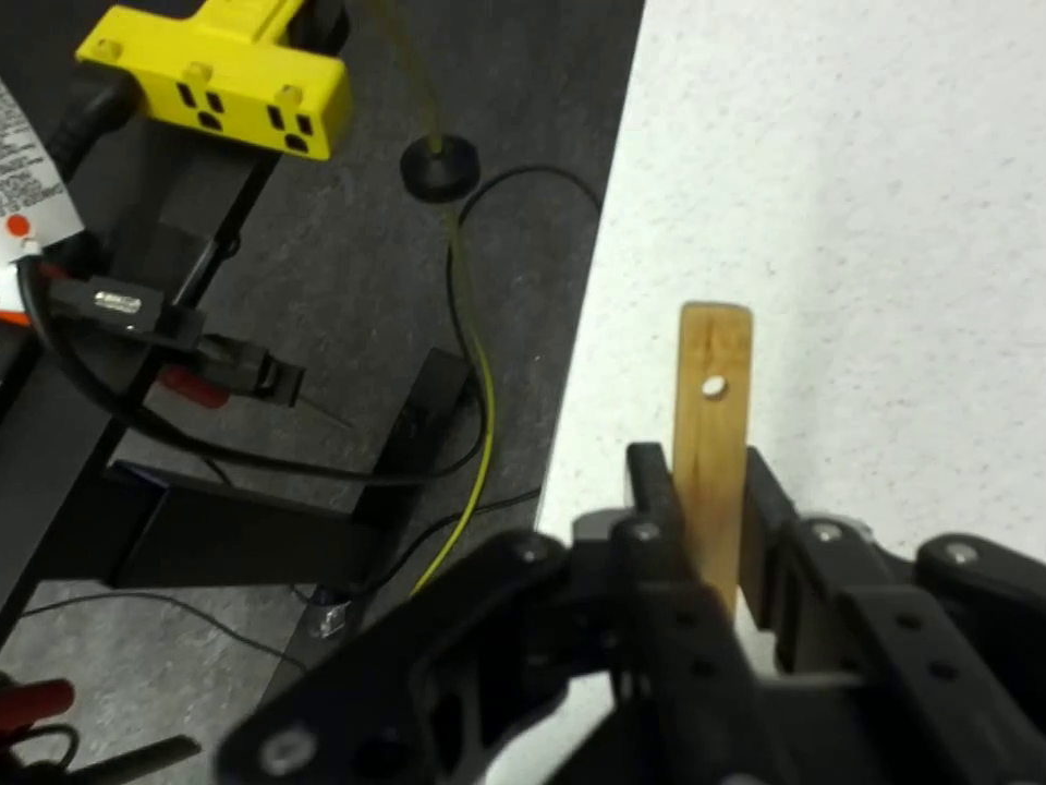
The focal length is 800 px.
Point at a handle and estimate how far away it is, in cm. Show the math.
Location: (713, 437)
Edges: (672, 457), (745, 461)
Size in the image = sqrt((745 - 672)**2 + (461 - 457)**2) = 73 px
Real size ~ 1.3 cm
Depth = focal length * real size / size in the image = 800 * 1.3 / 73 = 14.2 cm
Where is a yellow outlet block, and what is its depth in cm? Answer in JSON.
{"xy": [217, 83], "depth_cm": 32.2}
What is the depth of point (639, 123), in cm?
35.4
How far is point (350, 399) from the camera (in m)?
1.20
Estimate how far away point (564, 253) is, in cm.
125.3
